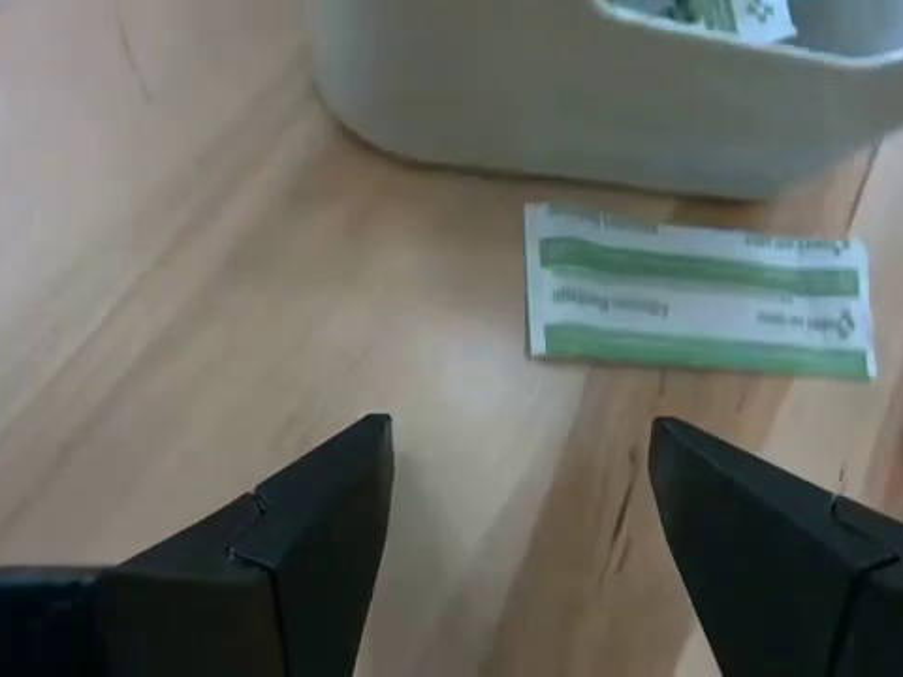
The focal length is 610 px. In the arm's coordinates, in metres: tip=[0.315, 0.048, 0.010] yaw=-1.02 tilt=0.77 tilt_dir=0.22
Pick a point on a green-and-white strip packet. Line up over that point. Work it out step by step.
Green-and-white strip packet: pixel (653, 294)
Spot straight below the gripper: (514, 458)
Error right in the image ≈ 0.031 m
Error up in the image ≈ 0.036 m
Image right, in the arm's axes = (cos(yaw), sin(yaw)) = (cos(-1.02), sin(-1.02)) = (0.523, -0.852)
Image up, in the arm's axes = (-sin(yaw), cos(yaw)) = (0.852, 0.523)
Move = error right × image right + error up × image up = 0.031 × (0.523, -0.852) + 0.036 × (0.852, 0.523) = (0.047, -0.008) m
New position = tip + move = (0.315, 0.048) + (0.047, -0.008) = (0.362, 0.040) m
Distance to move = √(0.047² + (-0.008)²) = 0.048 m
Already lined up (within 0.02 m)? 0.048 ≥ 0.02, so no
